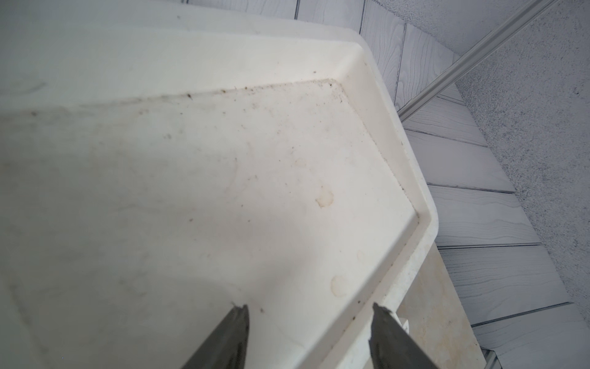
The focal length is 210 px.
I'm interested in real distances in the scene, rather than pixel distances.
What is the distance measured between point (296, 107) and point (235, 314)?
12.9 cm

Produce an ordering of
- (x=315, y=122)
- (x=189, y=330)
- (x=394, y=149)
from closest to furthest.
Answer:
(x=189, y=330) → (x=315, y=122) → (x=394, y=149)

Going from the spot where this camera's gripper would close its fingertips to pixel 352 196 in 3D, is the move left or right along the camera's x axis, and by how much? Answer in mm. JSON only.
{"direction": "right", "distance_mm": 39}

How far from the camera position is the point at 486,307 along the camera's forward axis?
0.590 metres

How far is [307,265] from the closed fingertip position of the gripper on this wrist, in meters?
0.033

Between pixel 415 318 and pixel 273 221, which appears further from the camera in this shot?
pixel 415 318

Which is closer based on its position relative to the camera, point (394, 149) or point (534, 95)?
point (394, 149)

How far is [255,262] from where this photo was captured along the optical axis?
108mm

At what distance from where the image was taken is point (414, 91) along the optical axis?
0.622 m

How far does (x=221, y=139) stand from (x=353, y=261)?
0.373ft

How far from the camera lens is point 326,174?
6.04 inches

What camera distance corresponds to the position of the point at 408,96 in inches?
25.00

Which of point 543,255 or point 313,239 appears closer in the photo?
point 313,239

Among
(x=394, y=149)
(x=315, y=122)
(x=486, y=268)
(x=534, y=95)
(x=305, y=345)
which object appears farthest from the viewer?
(x=486, y=268)

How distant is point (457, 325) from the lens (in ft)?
1.809

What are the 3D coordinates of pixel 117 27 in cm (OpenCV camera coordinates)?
(-7.2, -6.1, 8.0)

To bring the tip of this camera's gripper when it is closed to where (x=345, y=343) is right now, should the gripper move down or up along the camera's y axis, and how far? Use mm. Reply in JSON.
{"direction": "down", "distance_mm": 31}

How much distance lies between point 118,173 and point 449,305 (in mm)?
735

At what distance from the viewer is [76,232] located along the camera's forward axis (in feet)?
0.245

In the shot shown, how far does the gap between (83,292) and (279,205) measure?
0.087m

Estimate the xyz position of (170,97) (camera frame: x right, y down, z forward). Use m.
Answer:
(-0.068, -0.048, 0.107)

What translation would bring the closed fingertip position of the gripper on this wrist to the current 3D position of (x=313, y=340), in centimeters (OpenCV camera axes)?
(0.6, 2.5, 2.0)

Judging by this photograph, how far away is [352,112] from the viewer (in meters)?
0.187

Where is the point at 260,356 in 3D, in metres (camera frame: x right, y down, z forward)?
(-0.020, 0.072, 0.099)

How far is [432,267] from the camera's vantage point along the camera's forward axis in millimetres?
582

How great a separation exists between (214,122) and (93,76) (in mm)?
49

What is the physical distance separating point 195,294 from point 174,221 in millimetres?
31
